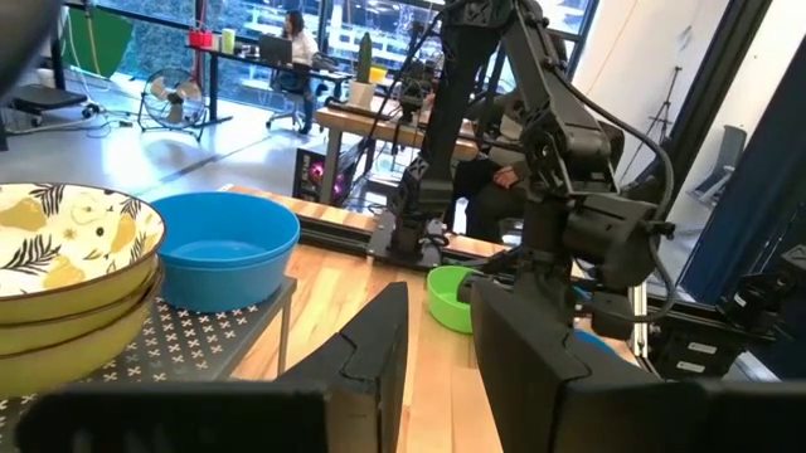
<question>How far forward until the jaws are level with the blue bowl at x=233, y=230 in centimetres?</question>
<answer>24.9</answer>
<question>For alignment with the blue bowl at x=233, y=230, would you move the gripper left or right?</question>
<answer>left</answer>
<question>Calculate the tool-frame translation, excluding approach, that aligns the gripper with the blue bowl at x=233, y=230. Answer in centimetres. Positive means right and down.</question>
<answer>[-16.7, 7.1]</answer>
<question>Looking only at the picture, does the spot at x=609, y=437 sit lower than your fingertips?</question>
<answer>yes</answer>
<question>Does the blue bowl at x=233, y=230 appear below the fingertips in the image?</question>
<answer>no</answer>
